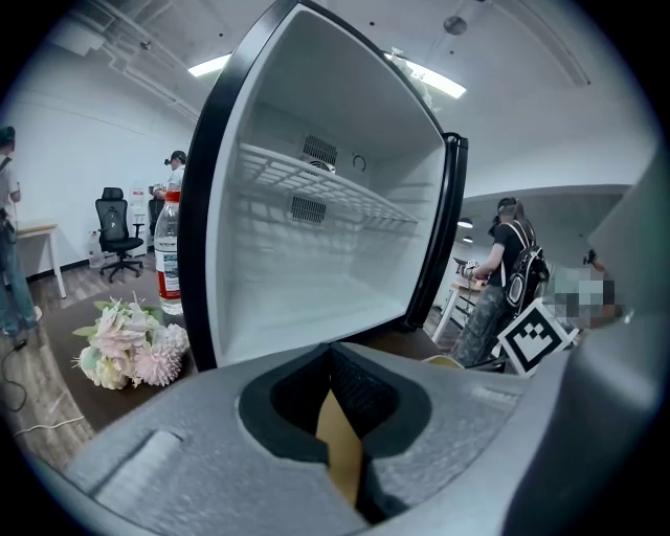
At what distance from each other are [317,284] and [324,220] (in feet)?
0.538

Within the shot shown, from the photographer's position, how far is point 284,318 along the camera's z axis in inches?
9.17

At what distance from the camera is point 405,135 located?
0.922 ft

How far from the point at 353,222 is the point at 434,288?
0.922 ft

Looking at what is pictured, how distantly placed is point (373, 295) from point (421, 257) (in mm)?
157

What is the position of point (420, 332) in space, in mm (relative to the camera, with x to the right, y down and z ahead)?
(238, 180, 373)

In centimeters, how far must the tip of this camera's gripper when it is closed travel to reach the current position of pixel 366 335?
19.2

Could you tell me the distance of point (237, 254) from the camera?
295 millimetres

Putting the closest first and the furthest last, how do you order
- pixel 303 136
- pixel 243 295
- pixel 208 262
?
pixel 208 262 → pixel 243 295 → pixel 303 136

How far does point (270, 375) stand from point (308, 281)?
13.29 inches

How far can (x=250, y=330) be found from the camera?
0.188m

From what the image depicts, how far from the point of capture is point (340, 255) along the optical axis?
45.9 centimetres

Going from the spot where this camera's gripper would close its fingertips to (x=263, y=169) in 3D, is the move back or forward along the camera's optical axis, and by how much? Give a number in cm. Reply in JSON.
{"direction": "forward", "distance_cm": 6.1}

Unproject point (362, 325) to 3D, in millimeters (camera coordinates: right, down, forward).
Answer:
(56, 106, 268)

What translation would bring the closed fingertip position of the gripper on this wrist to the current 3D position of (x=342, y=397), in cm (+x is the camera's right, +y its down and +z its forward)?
(0.0, 3.3, -2.4)

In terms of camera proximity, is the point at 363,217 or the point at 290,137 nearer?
the point at 290,137

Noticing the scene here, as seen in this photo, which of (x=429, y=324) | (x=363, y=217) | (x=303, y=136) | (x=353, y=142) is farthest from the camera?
(x=429, y=324)

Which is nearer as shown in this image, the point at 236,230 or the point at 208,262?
the point at 208,262

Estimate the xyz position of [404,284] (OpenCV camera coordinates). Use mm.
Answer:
(175, 45, 358)

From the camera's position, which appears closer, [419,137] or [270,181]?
[270,181]

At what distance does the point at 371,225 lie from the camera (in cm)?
43.8

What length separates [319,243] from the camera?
1.338ft

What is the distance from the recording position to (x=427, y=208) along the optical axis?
311 millimetres

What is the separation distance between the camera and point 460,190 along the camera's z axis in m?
0.276

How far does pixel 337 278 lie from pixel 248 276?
0.242 metres

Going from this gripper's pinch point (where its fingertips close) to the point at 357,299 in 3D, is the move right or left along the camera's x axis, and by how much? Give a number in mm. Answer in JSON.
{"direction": "right", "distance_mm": 53}

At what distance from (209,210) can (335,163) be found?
359mm
